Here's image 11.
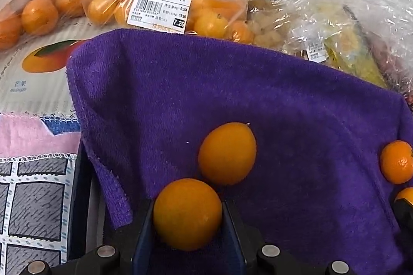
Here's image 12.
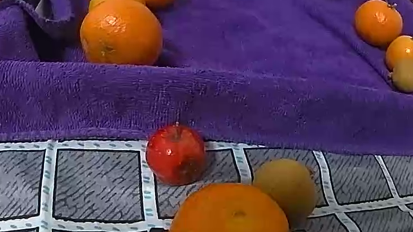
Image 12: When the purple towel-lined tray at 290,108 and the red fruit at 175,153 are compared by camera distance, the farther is the purple towel-lined tray.
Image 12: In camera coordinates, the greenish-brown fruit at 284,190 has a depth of 131 millimeters.
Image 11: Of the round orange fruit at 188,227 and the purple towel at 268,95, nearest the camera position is the round orange fruit.
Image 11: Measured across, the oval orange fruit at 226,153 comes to 33 millimeters.
